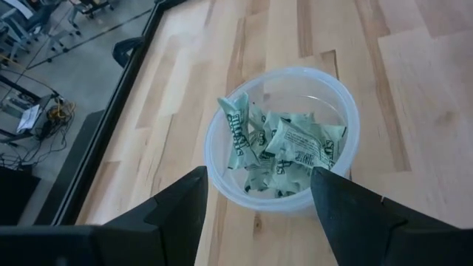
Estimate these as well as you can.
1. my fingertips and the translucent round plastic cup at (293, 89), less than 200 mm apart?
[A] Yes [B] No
[A]
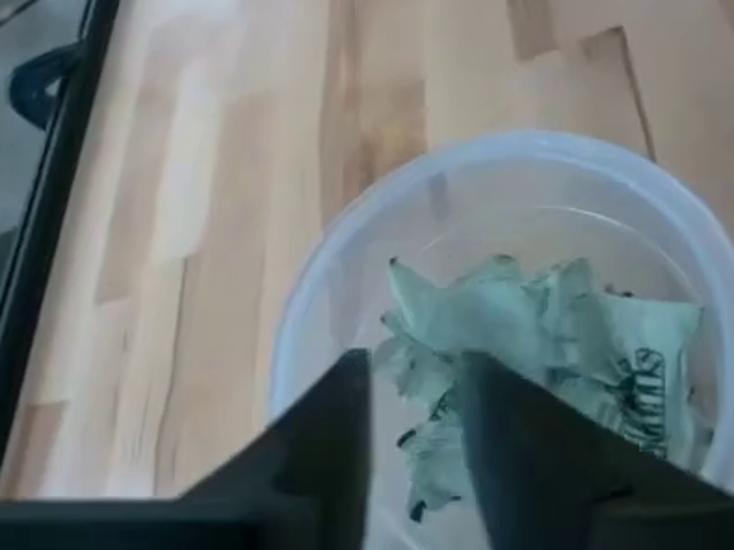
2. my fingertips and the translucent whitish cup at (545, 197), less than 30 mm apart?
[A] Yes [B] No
[B]
